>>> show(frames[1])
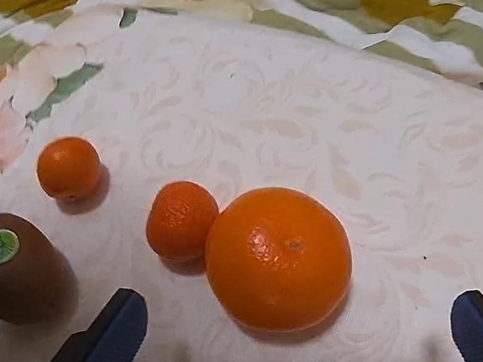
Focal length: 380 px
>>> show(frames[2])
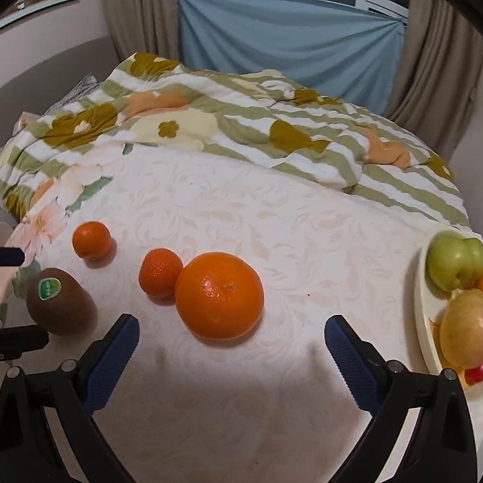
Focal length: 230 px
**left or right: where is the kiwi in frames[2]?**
Left

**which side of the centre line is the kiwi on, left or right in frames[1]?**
Left

